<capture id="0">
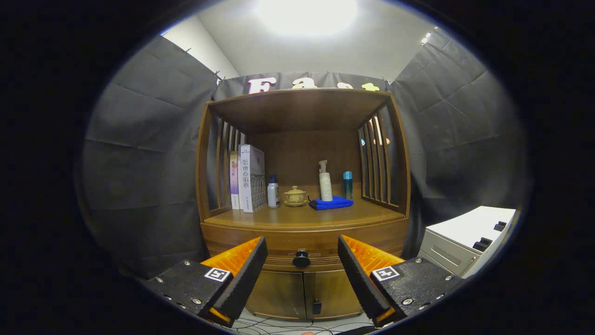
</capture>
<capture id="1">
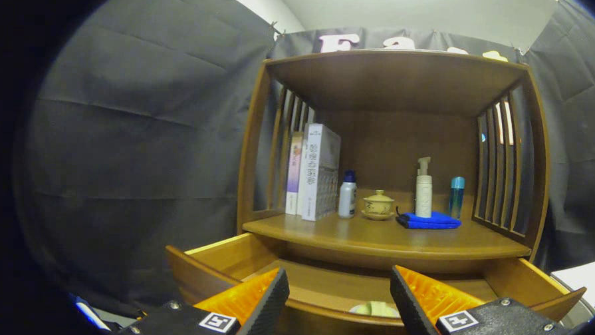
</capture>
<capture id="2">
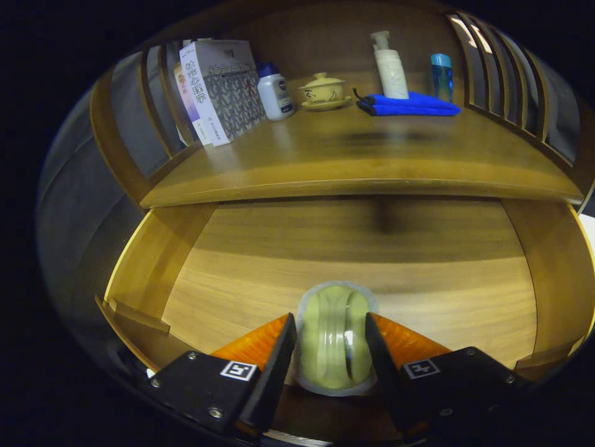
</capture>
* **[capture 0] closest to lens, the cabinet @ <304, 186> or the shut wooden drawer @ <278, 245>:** shut wooden drawer
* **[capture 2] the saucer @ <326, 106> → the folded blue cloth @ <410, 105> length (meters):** 0.13
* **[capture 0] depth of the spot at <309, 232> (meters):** 0.31
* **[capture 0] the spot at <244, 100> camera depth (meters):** 0.37
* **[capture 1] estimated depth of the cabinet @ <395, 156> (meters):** 0.61
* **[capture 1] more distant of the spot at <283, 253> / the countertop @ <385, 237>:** spot at <283, 253>
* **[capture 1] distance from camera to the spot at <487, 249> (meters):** 0.22
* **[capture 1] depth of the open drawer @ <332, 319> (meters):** 0.15
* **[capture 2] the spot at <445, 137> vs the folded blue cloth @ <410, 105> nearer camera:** spot at <445, 137>
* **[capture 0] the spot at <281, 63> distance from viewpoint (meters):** 1.70
